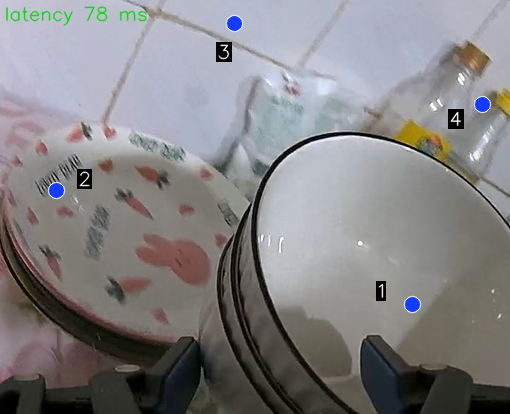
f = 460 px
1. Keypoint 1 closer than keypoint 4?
Yes.
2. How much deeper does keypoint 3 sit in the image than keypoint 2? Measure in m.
0.094
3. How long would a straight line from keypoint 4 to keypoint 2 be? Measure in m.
0.478
